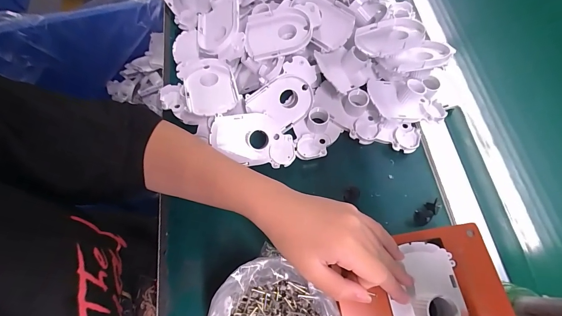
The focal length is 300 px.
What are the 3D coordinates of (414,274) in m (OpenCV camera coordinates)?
(0.122, 0.106, 0.267)

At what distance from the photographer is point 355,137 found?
1.249 feet

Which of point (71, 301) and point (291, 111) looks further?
point (291, 111)

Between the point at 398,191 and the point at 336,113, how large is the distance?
0.425ft

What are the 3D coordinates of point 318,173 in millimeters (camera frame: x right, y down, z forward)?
(48, 20, 381)

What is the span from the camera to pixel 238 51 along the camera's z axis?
0.38 m

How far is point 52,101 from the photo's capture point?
0.25 m

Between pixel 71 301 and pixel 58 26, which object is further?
pixel 58 26

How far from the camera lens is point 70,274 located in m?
0.21

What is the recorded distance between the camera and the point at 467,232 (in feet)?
0.93

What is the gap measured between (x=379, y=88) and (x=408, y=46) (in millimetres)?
60

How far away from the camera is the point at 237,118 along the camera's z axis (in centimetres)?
36.4

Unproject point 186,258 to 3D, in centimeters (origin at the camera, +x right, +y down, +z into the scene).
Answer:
(-10.8, 11.5, 34.1)

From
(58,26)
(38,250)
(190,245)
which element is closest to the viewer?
(38,250)

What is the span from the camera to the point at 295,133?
393mm

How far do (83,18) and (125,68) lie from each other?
12.9cm

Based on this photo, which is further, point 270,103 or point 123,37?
point 123,37

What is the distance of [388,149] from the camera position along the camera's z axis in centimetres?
39.3

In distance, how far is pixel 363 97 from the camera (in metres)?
0.39

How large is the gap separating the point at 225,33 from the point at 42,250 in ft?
1.05

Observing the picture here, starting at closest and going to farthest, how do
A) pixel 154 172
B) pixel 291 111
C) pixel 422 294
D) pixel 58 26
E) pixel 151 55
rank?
pixel 422 294 < pixel 154 172 < pixel 291 111 < pixel 58 26 < pixel 151 55

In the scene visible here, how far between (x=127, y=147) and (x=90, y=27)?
0.55 metres

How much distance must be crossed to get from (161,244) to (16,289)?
161mm
